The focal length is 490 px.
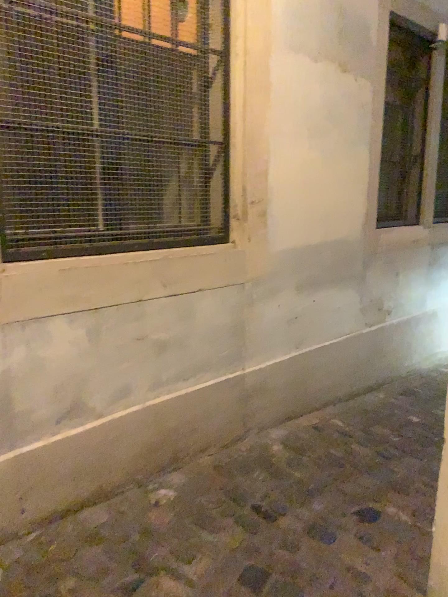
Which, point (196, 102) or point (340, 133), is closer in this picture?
point (196, 102)

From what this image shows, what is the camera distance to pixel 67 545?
166 cm

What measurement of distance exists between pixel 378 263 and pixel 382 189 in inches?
20.1

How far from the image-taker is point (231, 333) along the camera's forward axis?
2320 millimetres

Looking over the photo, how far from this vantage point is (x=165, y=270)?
78.3 inches

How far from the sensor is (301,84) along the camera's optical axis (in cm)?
241

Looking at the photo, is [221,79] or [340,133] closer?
[221,79]

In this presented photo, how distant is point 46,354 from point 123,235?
1.82ft

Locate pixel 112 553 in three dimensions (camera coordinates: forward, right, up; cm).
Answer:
(165, -37, -87)

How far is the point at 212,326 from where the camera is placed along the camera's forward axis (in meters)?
2.23

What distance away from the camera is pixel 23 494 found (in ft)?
5.50

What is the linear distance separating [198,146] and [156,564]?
5.34ft

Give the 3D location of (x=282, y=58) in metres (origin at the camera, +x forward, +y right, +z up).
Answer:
(2.29, 0.28, 1.08)

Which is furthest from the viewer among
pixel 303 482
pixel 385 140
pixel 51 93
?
pixel 385 140

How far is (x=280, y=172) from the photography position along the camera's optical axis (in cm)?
240

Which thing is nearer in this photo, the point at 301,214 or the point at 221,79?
the point at 221,79

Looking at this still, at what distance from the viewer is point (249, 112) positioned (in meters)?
2.21

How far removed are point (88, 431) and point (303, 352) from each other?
1.32 meters

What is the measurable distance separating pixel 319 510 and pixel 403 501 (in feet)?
1.22

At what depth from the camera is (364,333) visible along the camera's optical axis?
3.19 m

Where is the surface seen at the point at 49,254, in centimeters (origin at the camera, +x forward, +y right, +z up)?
(172, -61, 13)

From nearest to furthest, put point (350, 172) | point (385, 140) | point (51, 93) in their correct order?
point (51, 93) → point (350, 172) → point (385, 140)

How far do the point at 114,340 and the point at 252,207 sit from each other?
0.90 metres
